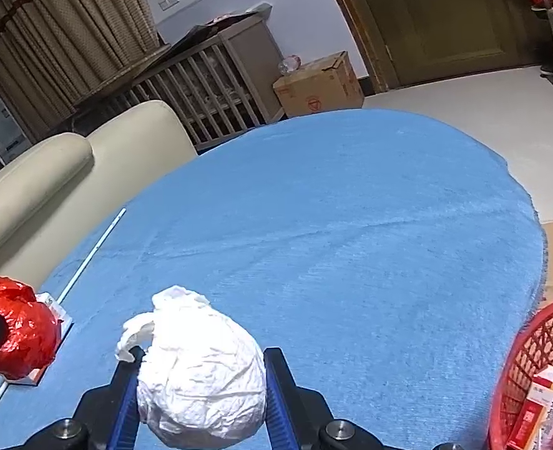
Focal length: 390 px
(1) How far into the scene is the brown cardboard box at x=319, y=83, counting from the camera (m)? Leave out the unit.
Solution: 2.23
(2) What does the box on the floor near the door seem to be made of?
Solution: It seems to be made of cardboard.
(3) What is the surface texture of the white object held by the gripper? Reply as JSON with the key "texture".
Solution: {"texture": "crumpled"}
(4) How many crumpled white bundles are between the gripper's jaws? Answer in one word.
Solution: One
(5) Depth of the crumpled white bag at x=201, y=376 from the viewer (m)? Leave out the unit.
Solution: 0.09
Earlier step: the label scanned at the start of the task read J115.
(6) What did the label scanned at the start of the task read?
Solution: The label read J115.
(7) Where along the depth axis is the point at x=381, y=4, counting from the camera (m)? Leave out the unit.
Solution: 2.21
